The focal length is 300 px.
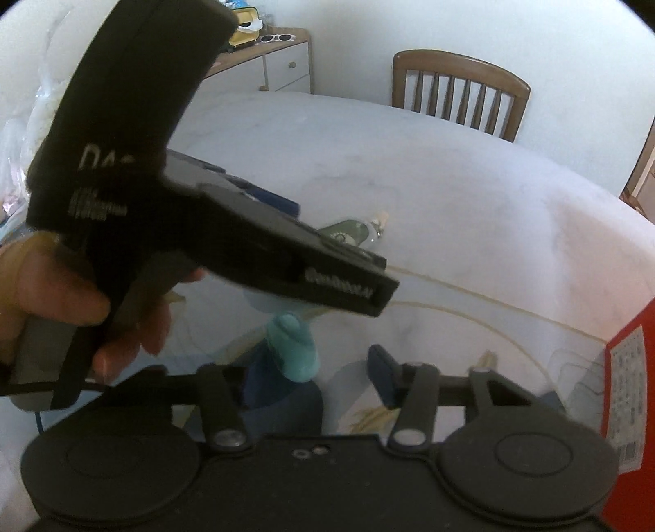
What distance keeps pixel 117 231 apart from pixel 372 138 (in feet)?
1.057

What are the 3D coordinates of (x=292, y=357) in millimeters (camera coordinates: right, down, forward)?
(-15, 39, 149)

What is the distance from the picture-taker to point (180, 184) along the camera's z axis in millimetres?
81

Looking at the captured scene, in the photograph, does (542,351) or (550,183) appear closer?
(542,351)

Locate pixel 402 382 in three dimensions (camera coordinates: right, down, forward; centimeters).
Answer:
(2.5, 3.2, 9.0)

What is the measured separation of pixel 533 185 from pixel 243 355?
35.1 cm

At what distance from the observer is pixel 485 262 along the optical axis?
8.45 inches

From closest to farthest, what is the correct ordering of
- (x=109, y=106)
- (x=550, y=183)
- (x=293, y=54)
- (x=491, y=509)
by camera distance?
(x=491, y=509) → (x=109, y=106) → (x=550, y=183) → (x=293, y=54)

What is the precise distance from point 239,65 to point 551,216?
2.451 feet

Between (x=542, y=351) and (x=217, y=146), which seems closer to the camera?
(x=542, y=351)

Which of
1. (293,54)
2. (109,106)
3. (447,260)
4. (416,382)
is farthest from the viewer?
(293,54)

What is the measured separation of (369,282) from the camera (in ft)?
0.395

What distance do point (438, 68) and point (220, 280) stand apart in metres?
0.943

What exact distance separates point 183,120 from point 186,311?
379mm

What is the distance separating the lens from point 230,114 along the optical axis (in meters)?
0.403

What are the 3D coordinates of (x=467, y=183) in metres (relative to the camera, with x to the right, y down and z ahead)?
(0.152, -0.100, 0.279)

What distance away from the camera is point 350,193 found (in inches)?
10.49

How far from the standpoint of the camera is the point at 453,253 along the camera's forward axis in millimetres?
221

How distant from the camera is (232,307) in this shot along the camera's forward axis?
19.6cm

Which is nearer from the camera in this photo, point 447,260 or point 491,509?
point 491,509

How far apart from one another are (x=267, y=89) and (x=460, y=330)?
34.43 inches

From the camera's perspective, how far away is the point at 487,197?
265mm

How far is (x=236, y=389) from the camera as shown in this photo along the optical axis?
0.081 m
